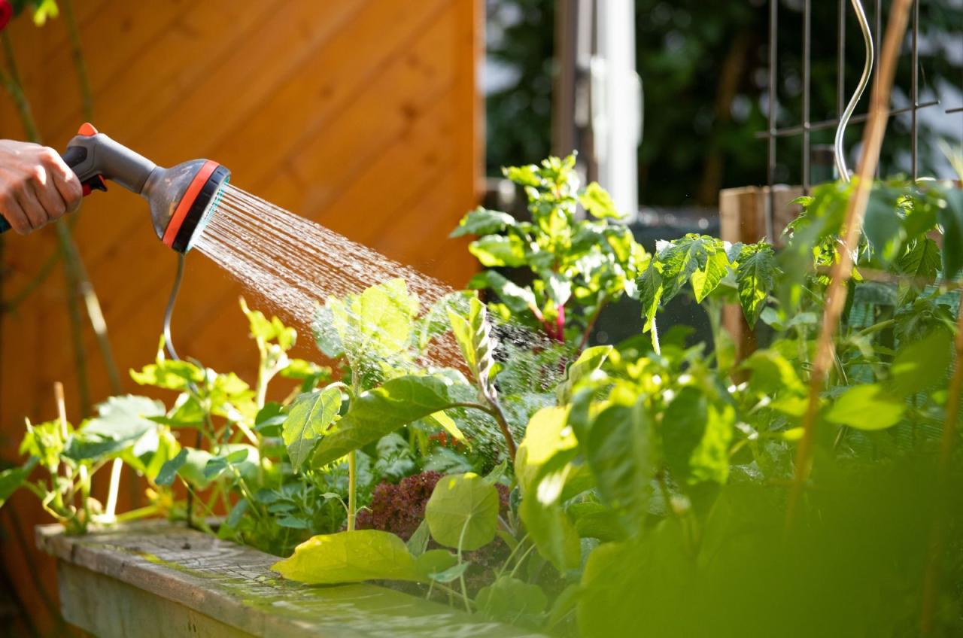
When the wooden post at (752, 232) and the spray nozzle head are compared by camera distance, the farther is the wooden post.
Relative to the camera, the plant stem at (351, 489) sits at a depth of 1.27 meters.
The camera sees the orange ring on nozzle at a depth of 1.34 meters.
